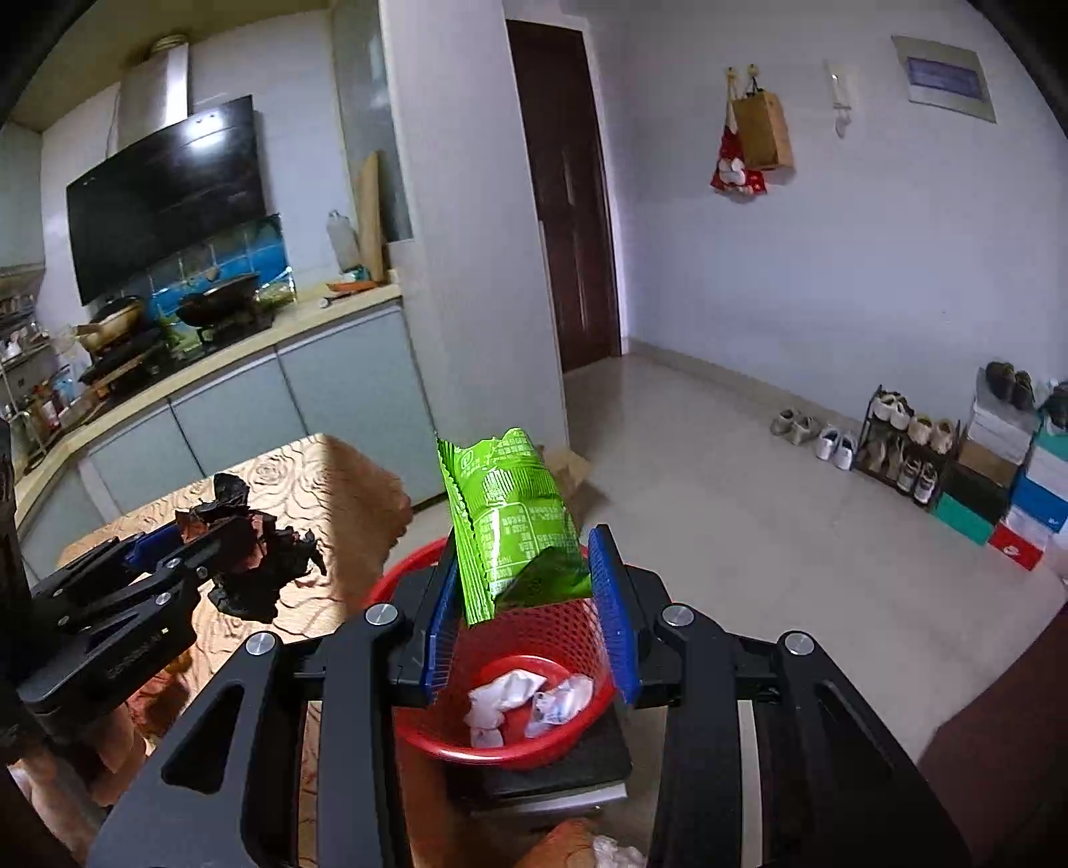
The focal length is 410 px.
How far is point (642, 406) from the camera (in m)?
1.853
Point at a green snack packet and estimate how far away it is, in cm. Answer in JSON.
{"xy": [517, 541], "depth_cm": 9.9}
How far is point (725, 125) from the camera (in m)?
1.218
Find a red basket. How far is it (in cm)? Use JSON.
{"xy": [558, 640], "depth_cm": 38.6}
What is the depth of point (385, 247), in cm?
101.9
